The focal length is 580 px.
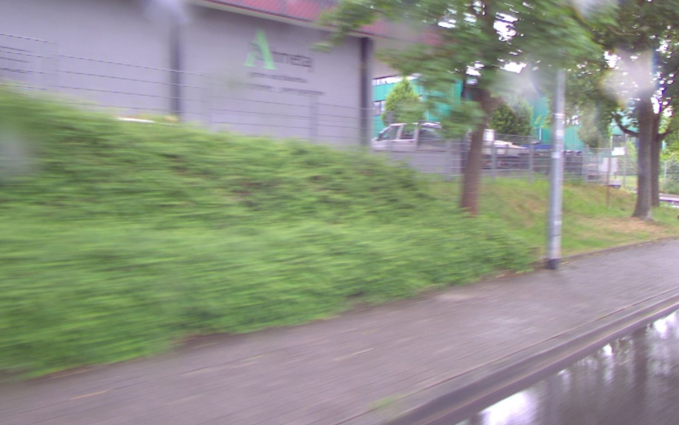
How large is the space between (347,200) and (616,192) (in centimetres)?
1752

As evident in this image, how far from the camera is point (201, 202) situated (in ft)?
21.6

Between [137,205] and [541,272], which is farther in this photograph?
[541,272]

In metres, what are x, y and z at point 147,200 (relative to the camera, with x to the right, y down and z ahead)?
(-2.08, -0.12, 6.07)

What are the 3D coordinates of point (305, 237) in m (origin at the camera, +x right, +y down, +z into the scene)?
(-0.38, 0.27, 6.41)

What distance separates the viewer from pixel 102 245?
15.1ft

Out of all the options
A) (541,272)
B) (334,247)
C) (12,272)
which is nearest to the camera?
(12,272)

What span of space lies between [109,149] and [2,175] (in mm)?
1159

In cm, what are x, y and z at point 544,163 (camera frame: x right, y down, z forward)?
(812, -192, 2347)

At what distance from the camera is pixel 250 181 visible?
7.72 m

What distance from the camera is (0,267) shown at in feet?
13.2

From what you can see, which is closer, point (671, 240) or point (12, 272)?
point (12, 272)

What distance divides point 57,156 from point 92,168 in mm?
365

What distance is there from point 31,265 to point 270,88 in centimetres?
1035

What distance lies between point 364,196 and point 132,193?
398 cm

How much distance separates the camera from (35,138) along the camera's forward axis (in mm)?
5749

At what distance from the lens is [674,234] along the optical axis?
46.4 feet

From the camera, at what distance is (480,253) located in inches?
320

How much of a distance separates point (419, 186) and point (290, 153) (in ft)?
11.1

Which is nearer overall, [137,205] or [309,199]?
[137,205]

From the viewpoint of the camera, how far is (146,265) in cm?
465

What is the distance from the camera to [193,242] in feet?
17.2

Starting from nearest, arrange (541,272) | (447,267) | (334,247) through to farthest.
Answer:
(334,247) → (447,267) → (541,272)
